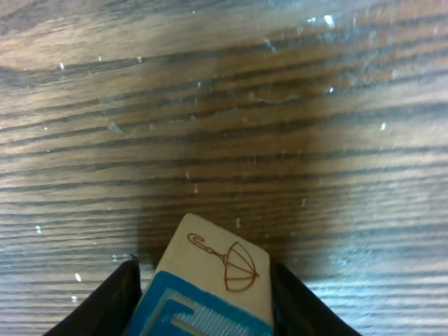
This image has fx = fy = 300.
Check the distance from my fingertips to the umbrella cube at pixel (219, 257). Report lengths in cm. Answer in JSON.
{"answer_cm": 1.4}
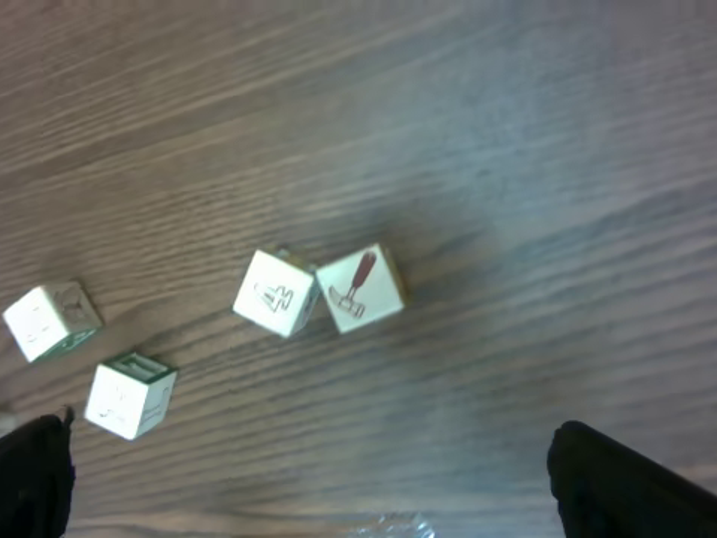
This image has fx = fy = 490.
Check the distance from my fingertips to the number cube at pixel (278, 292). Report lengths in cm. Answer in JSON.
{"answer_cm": 12.5}
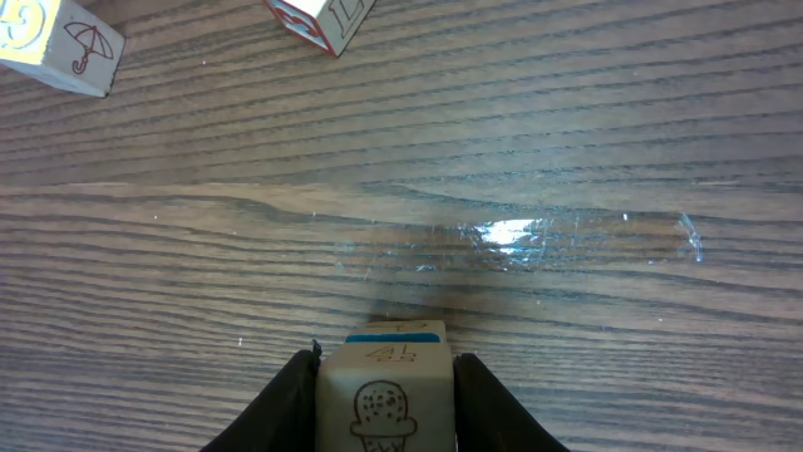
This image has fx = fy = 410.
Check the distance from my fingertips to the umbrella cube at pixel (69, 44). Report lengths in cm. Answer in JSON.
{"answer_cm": 18.3}
